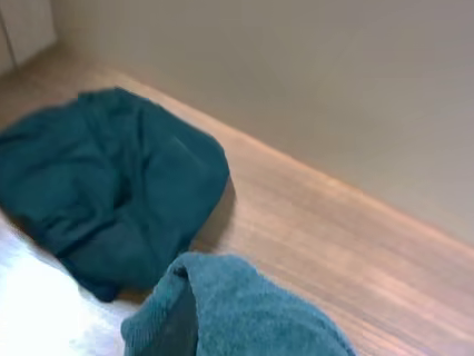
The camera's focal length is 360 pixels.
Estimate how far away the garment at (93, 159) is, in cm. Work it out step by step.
Physical size ≈ 28.5 cm
Edges: (42, 110), (185, 248)
Apparent size = sqrt((185 - 42)^2 + (248 - 110)^2) = 199 px
Depth = focal length * physical size / apparent size = 360 * 28.5 / 199 = 51.6 cm
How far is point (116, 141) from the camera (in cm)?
51.7
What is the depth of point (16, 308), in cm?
46.1
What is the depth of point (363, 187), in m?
0.68
